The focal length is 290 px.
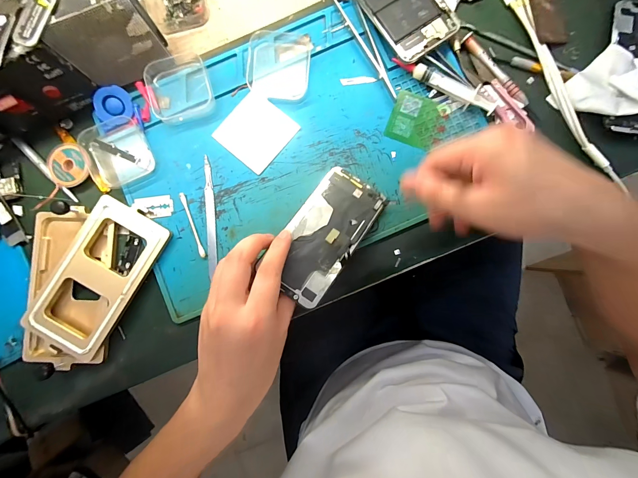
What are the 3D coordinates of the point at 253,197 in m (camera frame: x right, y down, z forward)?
(-0.070, -0.044, 0.303)

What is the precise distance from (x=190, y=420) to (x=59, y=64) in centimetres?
33.0

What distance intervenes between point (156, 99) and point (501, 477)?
0.465 metres

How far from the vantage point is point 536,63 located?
0.293m

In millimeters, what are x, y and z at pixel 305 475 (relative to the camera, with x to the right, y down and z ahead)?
(-13, 244, 295)

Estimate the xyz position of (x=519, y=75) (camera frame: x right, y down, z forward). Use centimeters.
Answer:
(21.2, -17.4, 30.2)

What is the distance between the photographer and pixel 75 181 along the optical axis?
12.01 inches

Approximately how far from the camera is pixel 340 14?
0.997ft

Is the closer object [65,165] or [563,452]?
[563,452]

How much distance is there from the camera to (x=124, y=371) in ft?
0.977

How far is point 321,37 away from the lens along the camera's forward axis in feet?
1.000

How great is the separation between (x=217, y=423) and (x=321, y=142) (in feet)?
0.899

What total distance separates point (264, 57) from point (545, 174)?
0.930 feet

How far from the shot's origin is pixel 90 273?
29.0cm

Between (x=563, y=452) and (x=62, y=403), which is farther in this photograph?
(x=62, y=403)

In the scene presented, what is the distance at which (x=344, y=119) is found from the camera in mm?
304

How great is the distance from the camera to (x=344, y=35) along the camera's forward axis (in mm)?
304

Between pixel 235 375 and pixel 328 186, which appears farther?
pixel 328 186

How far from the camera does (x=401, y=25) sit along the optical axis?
289 millimetres

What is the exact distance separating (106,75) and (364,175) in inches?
10.91

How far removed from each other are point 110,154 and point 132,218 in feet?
0.248
